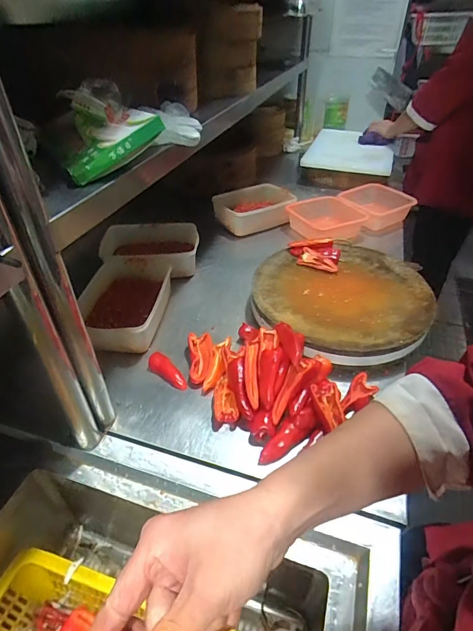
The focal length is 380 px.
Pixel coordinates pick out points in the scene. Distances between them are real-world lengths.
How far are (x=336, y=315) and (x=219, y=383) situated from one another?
0.30 metres

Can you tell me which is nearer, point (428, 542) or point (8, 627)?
point (428, 542)

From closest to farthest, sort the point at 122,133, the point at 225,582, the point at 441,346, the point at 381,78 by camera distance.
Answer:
the point at 225,582 → the point at 122,133 → the point at 381,78 → the point at 441,346

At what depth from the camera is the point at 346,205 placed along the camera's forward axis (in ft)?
4.46

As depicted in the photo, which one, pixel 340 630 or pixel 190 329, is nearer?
pixel 340 630

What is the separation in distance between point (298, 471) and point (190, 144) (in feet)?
2.12

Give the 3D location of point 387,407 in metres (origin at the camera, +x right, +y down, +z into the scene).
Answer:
(0.127, 0.077, 0.319)

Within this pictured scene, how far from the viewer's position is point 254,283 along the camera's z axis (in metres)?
0.95

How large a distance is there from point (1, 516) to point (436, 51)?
2.91 meters

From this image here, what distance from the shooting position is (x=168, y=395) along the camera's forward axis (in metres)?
0.76

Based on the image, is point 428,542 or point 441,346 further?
point 441,346

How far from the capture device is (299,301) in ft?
2.91

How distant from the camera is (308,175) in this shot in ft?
6.14

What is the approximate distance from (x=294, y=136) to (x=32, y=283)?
2044 mm

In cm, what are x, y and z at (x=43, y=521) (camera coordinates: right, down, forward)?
(-37.3, 39.9, 73.8)

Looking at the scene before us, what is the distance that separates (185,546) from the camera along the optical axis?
0.22m

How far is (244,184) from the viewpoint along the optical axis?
67.16 inches

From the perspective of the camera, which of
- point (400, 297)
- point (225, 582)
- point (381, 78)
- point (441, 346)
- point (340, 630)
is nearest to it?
point (225, 582)

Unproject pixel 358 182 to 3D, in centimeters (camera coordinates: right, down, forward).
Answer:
(50.4, -54.9, 157.2)

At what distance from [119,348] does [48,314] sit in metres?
0.34

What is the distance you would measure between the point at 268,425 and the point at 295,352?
5.54 inches

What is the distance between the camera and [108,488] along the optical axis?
62.5 cm

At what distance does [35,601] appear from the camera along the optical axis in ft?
2.16
